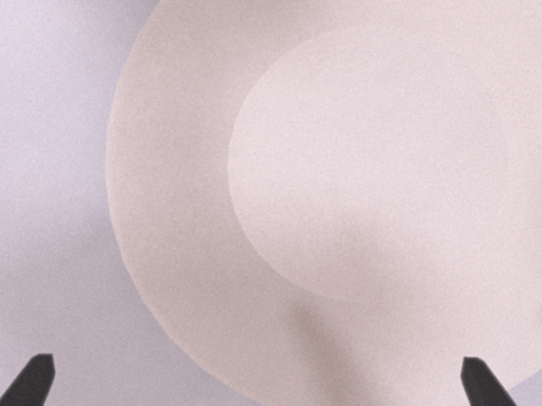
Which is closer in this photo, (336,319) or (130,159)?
(130,159)

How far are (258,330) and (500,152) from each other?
9.6cm

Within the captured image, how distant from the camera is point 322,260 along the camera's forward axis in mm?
219

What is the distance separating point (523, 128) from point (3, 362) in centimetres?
19.0

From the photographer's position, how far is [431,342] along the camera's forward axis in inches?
8.49

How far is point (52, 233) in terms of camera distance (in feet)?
0.732

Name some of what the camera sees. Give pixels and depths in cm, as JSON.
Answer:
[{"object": "plate", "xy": [371, 189], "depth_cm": 21.5}]

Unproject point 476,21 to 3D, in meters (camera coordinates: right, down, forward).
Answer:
(0.062, -0.054, 0.200)

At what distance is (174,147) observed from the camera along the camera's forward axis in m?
0.205

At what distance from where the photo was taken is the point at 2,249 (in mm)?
224

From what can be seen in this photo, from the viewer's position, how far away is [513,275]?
213 millimetres

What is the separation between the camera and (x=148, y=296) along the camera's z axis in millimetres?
204

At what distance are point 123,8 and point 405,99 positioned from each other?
0.093 metres

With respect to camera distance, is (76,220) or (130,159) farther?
(76,220)

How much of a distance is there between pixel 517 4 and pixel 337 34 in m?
0.053

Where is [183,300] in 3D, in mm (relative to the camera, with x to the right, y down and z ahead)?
(-27, 30, 208)

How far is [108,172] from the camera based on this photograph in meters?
0.197
